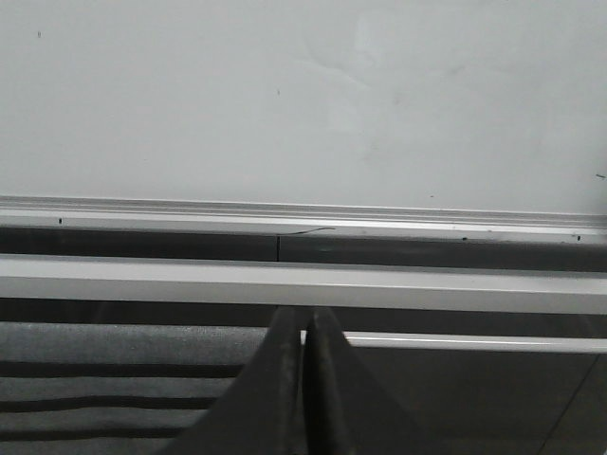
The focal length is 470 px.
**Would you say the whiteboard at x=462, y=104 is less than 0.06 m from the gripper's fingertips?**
nope

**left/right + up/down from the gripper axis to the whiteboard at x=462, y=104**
right: 0.076 m; up: 0.040 m

